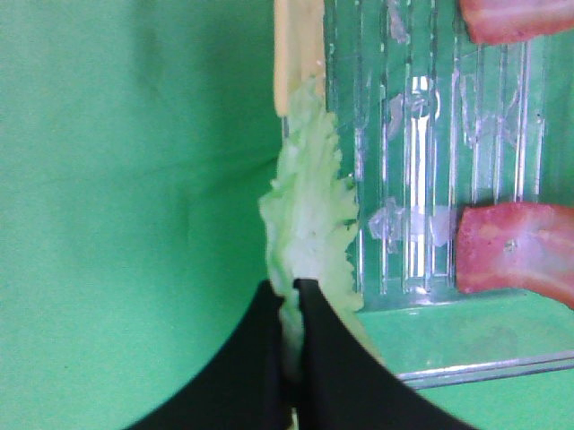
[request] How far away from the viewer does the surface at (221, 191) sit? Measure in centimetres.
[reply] 18.7 centimetres
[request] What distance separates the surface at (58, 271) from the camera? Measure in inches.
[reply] 7.2 inches
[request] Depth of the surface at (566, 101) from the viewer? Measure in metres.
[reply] 0.204 metres
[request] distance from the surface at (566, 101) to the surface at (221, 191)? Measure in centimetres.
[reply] 16.2 centimetres
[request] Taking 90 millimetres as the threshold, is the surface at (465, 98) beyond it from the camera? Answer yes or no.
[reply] yes
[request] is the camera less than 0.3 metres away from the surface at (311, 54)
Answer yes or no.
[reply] yes
